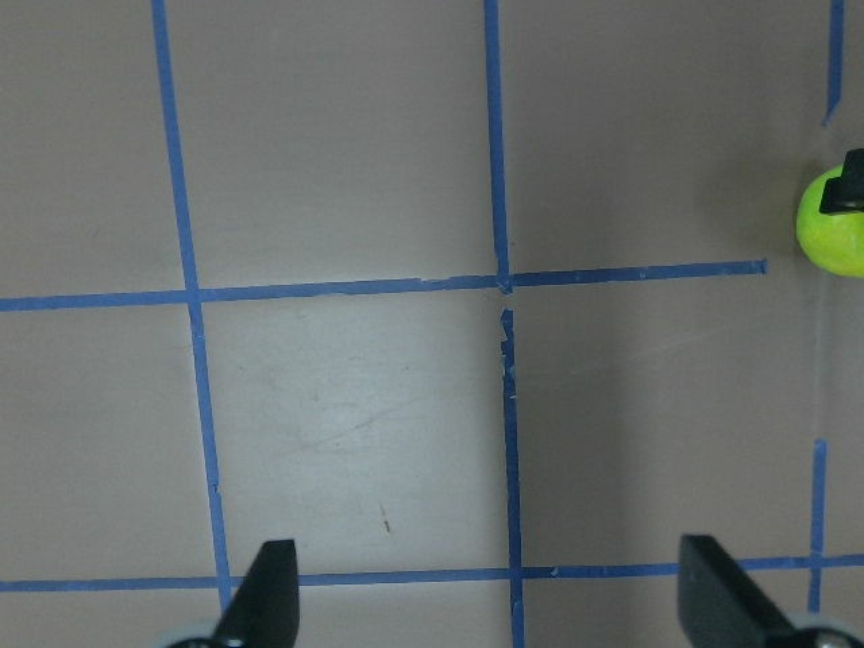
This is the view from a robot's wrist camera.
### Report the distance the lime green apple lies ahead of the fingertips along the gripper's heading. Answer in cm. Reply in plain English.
26.7 cm more.

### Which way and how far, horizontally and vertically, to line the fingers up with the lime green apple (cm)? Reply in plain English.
Correction is 24.7 cm to the right and 8.7 cm up.

